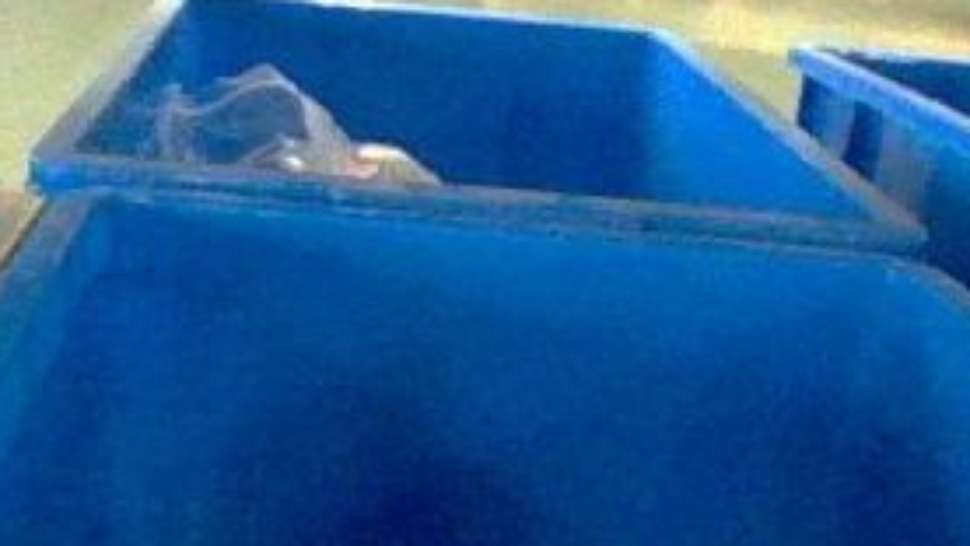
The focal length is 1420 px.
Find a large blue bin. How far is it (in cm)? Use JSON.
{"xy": [544, 117], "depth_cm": 97.8}
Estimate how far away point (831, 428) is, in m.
0.534
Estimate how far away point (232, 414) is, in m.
0.533
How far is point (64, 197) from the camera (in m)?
0.496
